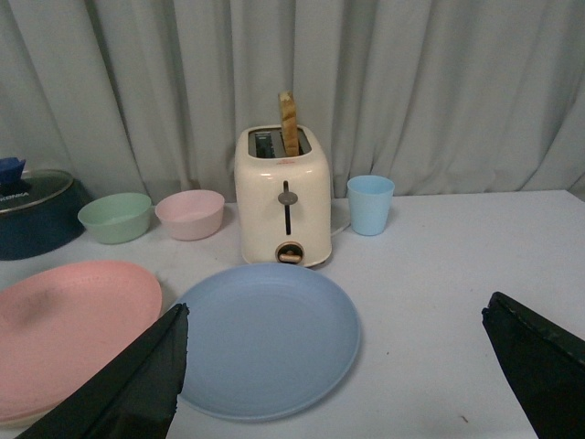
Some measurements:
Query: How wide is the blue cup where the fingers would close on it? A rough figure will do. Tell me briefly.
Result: Somewhere near 0.06 meters.
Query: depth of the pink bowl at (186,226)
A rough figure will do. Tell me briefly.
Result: Roughly 0.59 meters.
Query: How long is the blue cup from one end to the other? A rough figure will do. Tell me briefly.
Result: Somewhere around 0.11 meters.
